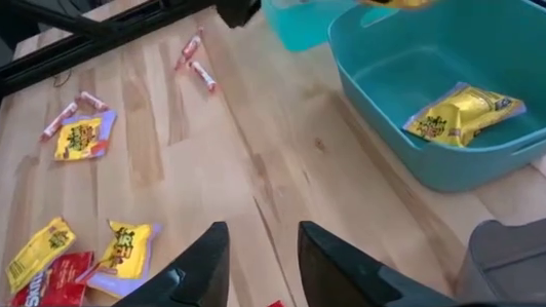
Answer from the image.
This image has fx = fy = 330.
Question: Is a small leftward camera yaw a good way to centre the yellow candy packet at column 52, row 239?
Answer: yes

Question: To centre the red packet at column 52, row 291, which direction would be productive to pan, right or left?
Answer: left

